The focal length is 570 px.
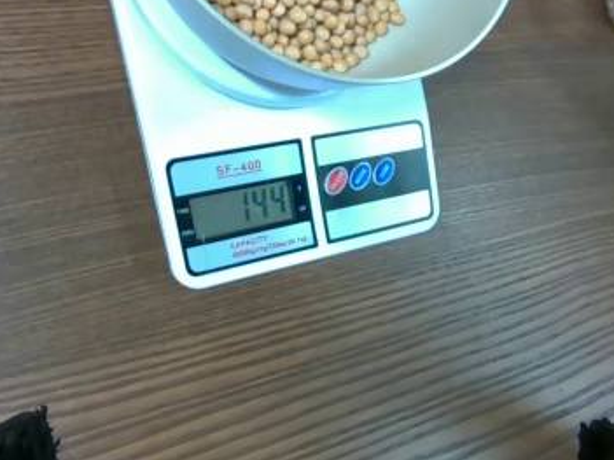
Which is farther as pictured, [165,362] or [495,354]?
[495,354]

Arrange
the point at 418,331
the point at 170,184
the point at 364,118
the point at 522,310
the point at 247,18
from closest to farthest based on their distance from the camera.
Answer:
the point at 247,18 → the point at 170,184 → the point at 364,118 → the point at 418,331 → the point at 522,310

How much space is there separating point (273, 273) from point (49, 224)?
0.11 metres

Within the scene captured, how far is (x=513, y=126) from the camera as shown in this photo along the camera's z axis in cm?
36.2

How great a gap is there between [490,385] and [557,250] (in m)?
0.10

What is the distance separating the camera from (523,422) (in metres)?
0.36

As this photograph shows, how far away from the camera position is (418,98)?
1.016 feet

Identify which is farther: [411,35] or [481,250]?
[481,250]

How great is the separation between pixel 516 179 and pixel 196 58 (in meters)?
0.22

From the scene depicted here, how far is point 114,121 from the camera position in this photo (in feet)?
0.90

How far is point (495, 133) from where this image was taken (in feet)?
1.17

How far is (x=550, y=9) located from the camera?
1.238 ft

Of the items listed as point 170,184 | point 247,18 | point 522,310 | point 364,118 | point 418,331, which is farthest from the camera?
point 522,310

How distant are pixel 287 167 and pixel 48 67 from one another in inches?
4.64

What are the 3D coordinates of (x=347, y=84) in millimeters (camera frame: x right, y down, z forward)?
(15, -53, 208)

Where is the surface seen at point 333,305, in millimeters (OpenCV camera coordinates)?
(15, 41, 311)

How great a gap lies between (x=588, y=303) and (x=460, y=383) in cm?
11.6

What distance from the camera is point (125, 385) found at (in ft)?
0.89

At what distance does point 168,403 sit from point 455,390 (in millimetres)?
169

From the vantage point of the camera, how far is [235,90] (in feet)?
0.86

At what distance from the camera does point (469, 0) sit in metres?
0.25

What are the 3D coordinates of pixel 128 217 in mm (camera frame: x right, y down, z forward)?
(-85, -6, 274)

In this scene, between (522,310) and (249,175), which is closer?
(249,175)
